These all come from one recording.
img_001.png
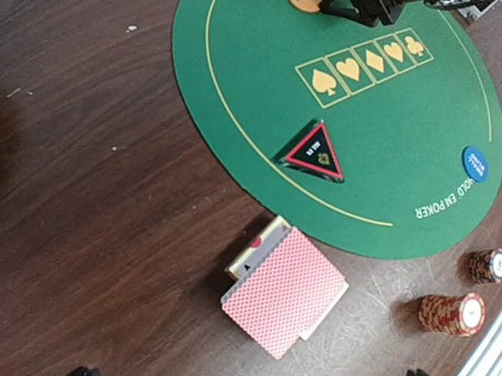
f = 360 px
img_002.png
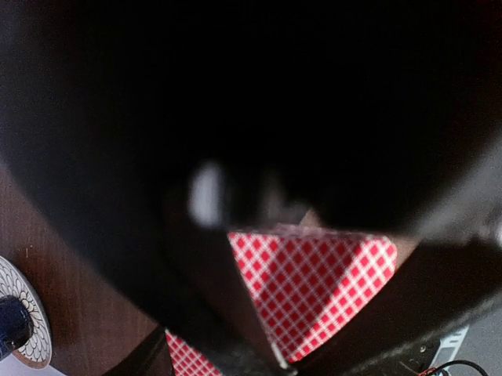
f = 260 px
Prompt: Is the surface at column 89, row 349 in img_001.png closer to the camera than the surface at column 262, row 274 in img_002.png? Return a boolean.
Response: False

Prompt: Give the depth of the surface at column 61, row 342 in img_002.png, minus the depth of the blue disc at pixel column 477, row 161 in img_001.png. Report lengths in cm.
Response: -12.2 cm

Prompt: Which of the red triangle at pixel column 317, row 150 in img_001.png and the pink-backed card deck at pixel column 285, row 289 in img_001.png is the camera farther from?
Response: The red triangle

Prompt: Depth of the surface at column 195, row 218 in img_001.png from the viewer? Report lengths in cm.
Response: 31.5 cm

